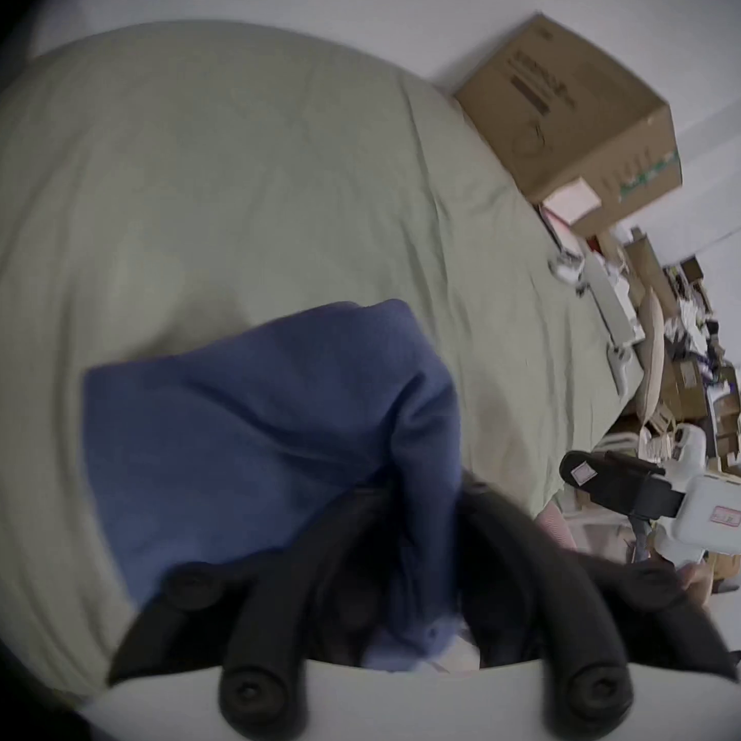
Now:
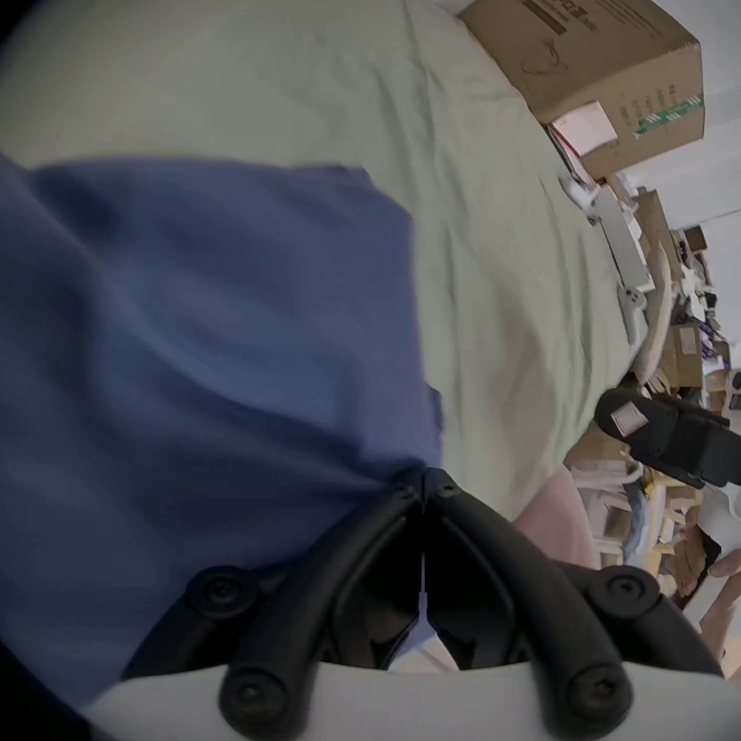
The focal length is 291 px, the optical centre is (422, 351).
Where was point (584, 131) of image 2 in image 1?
[571, 203]
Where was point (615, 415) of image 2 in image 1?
[573, 471]
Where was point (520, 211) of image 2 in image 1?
[511, 318]
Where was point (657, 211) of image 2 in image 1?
[649, 255]
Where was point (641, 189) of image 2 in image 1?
[635, 231]
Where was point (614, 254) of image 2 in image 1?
[603, 315]
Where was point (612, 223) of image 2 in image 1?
[599, 288]
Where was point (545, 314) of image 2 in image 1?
[530, 397]
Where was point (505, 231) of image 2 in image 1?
[499, 341]
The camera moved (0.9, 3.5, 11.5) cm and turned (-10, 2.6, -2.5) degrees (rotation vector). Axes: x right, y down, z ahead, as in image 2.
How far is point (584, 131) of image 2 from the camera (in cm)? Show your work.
In image 1: (571, 203)
Lens distortion: too large to triangulate
Depth by eye ≈ 54.8 cm
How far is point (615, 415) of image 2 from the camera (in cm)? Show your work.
In image 1: (573, 471)
Lens distortion: too large to triangulate
Depth by eye ≈ 17.3 cm
